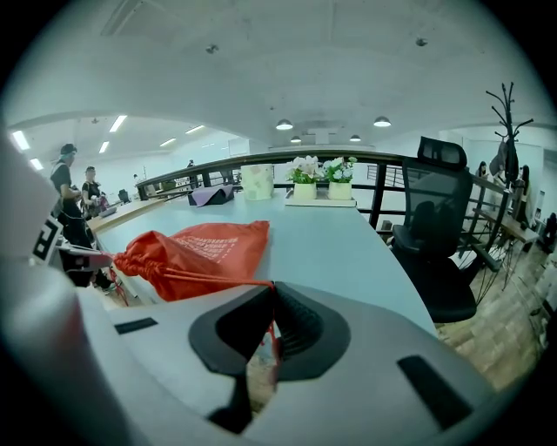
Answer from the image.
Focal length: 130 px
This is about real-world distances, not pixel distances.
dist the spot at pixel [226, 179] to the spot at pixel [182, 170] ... 10.7 ft
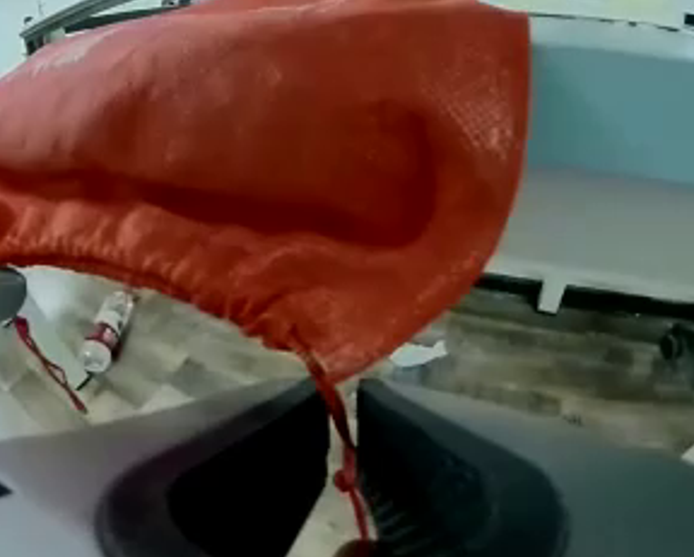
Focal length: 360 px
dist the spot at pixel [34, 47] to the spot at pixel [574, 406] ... 9.0 ft
